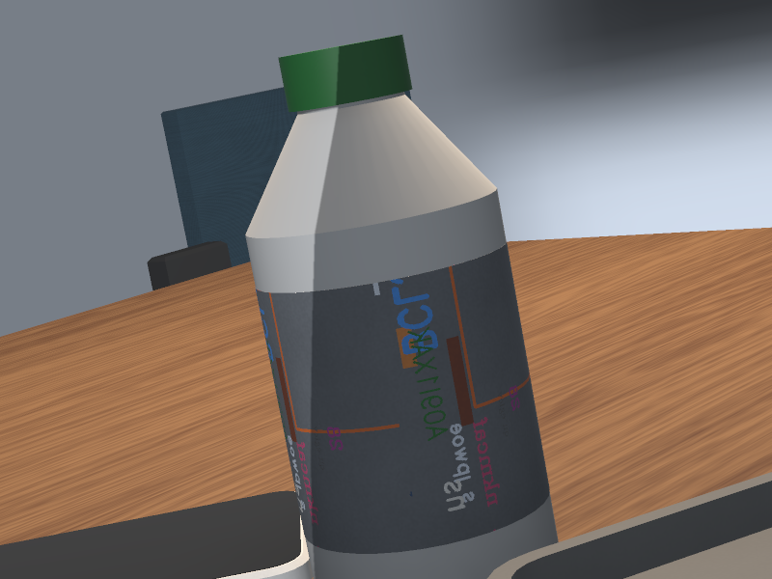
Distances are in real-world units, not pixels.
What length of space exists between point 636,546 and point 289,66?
0.135 m

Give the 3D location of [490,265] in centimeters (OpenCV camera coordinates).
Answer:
(2.4, -0.5, 38.1)

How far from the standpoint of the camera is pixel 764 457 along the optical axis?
0.450 m

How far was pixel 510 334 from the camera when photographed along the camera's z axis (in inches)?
15.24

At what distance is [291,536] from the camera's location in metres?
0.430

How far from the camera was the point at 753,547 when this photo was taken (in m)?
0.374

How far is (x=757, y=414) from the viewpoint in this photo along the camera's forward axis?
49.5 centimetres

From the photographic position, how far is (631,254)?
2.738 ft

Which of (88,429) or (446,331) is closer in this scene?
(446,331)

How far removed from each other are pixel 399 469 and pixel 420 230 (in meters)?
0.055

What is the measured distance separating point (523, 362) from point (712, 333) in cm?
24.1

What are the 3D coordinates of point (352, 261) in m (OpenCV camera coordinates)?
(-0.007, -0.006, 0.368)

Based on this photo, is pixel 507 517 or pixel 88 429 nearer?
pixel 507 517

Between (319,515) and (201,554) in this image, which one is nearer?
(319,515)

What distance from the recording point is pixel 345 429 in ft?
1.236

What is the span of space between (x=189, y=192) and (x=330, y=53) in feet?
9.531

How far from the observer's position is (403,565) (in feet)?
1.243
